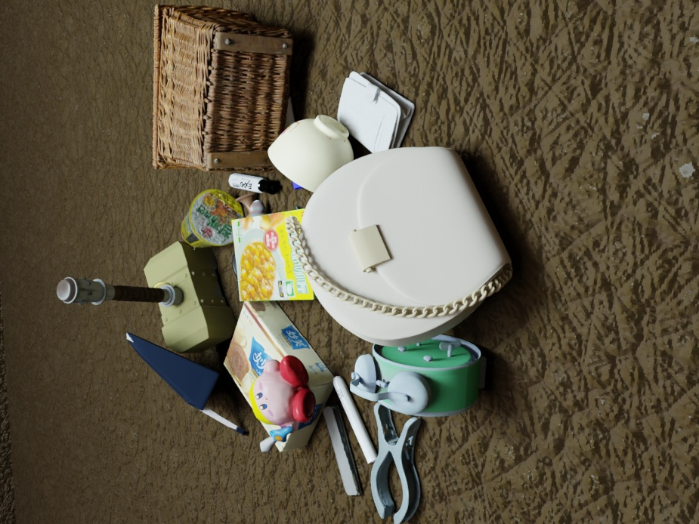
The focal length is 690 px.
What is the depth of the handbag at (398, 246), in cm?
78.0
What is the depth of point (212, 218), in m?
1.166
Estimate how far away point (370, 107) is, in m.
0.872
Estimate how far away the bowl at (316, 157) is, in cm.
92.1
